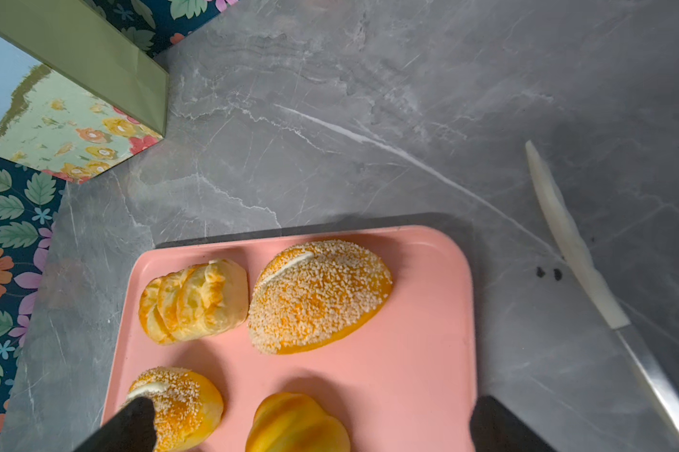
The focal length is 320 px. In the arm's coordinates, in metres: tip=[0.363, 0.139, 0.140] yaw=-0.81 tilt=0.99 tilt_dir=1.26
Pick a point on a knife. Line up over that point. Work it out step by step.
Knife: pixel (577, 244)
Spot straight below the gripper: (434, 385)
Gap right in the picture: about 0.082 m
Gap up in the picture: about 0.066 m
Picture right, in the arm's axes = (cos(yaw), sin(yaw)) = (cos(-0.81), sin(-0.81)) = (0.689, -0.724)
Picture up, in the arm's axes = (-sin(yaw), cos(yaw)) = (0.724, 0.689)
Move = gap right * picture right + gap up * picture up = 0.082 * (0.689, -0.724) + 0.066 * (0.724, 0.689) = (0.104, -0.014) m
New position = tip + move = (0.363, 0.139) + (0.104, -0.014) = (0.467, 0.125) m
Distance to move = sqrt(0.104^2 + (-0.014)^2) = 0.105 m
Lined up before moving (within 0.02 m)? 0.105 >= 0.02, so no
